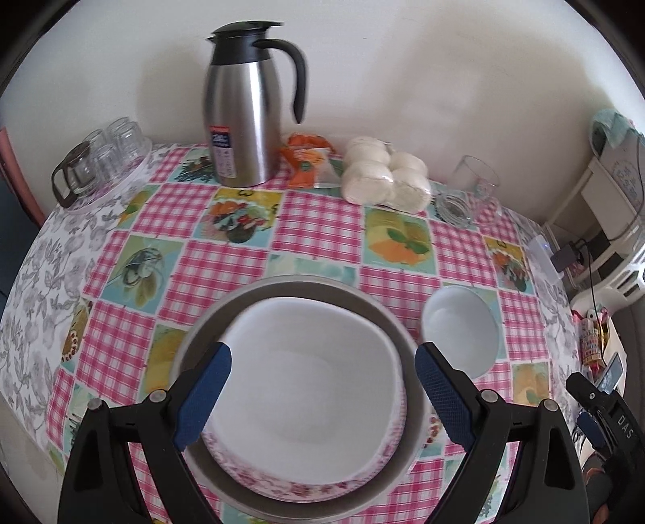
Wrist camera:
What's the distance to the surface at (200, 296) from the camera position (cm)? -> ~27.9 cm
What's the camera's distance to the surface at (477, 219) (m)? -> ~0.422 m
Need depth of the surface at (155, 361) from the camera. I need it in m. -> ~0.229 m
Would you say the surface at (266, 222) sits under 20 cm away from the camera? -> nope
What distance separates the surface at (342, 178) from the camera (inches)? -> ~14.0 in
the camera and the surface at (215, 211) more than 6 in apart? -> yep
